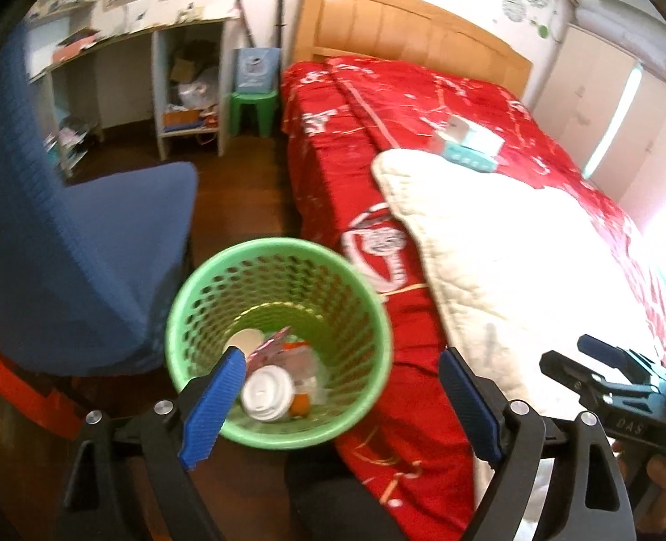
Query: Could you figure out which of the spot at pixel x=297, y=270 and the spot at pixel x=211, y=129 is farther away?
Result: spot at pixel x=211, y=129
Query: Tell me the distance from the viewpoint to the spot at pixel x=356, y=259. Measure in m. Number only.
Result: 0.411
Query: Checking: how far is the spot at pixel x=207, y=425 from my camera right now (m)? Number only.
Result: 0.074
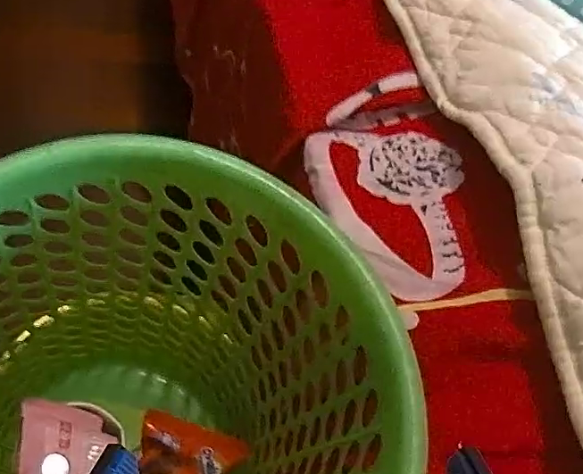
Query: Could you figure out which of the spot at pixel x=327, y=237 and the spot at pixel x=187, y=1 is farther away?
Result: spot at pixel x=187, y=1
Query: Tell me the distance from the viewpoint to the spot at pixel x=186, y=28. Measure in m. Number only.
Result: 0.717
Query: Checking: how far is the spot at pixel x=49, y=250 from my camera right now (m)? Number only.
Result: 0.299
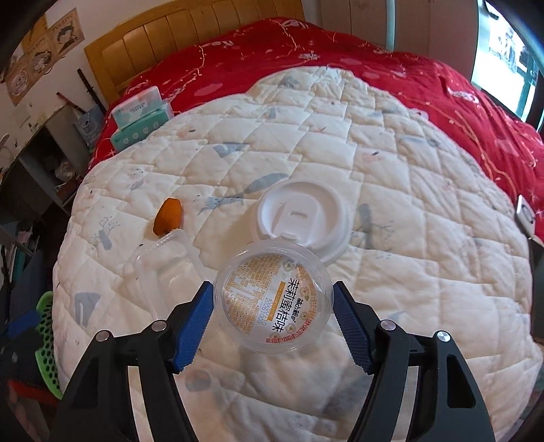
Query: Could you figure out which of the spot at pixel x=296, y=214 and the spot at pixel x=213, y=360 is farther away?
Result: spot at pixel x=296, y=214
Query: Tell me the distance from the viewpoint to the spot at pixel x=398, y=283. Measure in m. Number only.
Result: 0.142
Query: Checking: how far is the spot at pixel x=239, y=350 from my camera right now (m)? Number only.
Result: 0.139
